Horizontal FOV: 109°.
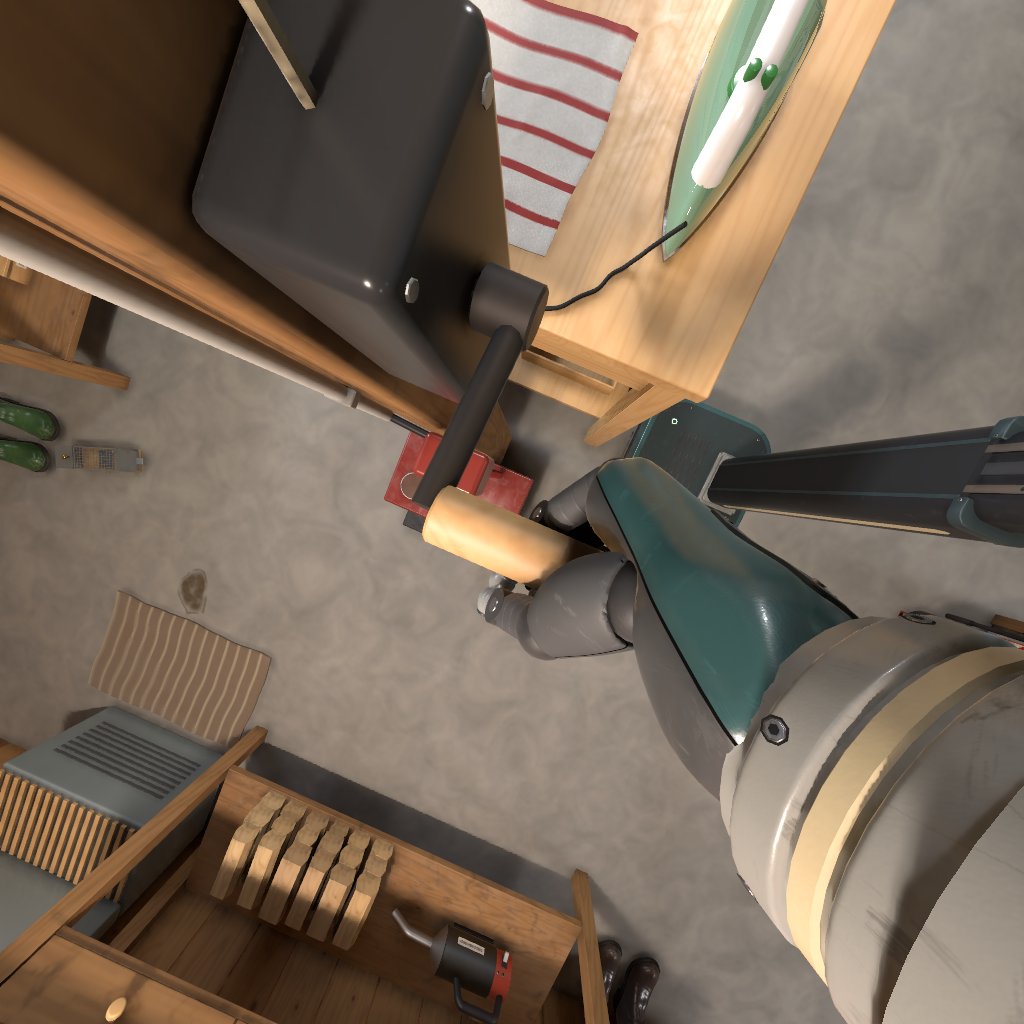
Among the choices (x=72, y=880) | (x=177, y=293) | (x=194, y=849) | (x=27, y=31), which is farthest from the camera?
(x=194, y=849)

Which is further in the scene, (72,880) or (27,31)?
(72,880)

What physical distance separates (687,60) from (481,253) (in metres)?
0.615

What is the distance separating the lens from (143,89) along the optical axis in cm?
9.4

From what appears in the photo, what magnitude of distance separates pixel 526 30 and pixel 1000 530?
88.5 cm

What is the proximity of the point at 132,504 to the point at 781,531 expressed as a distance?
2.574m

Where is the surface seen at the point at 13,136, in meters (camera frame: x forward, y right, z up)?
(0.079, -0.109, 0.082)

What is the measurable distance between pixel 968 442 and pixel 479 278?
2.232 ft

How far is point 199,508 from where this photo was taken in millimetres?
1462

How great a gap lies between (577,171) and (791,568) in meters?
0.631

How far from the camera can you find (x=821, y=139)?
1.551 feet

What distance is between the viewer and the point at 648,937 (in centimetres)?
151.2

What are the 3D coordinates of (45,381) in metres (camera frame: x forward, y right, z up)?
(1.452, -1.884, 0.527)

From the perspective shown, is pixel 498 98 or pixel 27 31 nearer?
pixel 27 31

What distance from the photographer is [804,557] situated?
4.442 feet

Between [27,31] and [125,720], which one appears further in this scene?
[125,720]

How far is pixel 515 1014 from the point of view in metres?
1.348

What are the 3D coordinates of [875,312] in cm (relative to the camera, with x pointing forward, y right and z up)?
(127.3, 128.7, 70.6)

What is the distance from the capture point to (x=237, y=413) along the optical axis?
142.2 cm

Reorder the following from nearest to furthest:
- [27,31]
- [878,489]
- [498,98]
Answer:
[27,31]
[498,98]
[878,489]

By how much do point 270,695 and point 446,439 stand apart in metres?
1.854

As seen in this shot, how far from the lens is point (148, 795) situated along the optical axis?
130.5 centimetres

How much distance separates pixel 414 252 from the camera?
116mm
